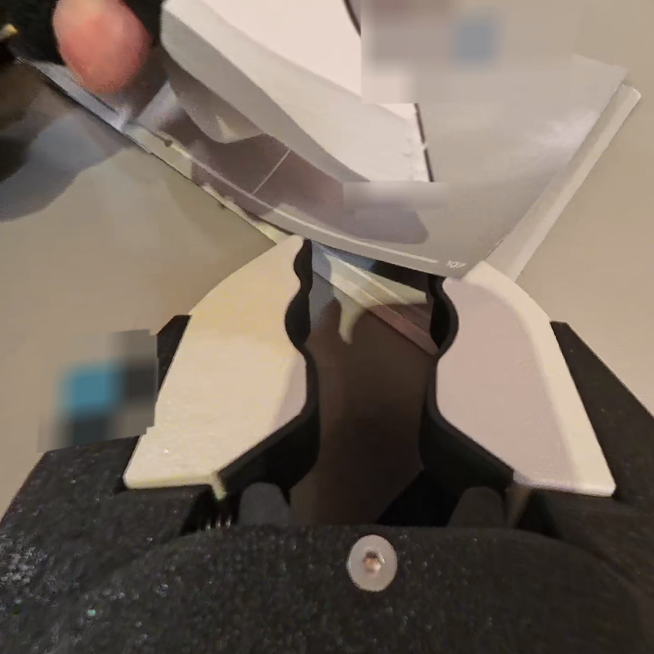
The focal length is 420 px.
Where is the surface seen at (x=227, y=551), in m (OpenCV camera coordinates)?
(-0.011, 0.026, 0.056)

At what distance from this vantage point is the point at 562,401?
74mm

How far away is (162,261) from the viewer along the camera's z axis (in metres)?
0.195

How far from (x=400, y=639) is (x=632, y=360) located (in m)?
0.122

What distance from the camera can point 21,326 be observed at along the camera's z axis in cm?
21.3

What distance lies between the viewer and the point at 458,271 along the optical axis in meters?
0.106

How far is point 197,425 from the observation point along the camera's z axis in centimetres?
7.5

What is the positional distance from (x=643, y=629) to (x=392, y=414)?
0.104 meters

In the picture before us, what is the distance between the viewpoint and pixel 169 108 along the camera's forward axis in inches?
7.30

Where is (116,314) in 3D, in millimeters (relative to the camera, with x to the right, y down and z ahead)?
(-90, -8, 197)

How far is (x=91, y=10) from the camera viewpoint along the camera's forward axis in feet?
0.216

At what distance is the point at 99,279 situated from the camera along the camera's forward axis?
20.4 centimetres

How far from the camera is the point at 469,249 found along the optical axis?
138 mm

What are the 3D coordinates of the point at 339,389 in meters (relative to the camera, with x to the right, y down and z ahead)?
(0.006, 0.021, 0.158)
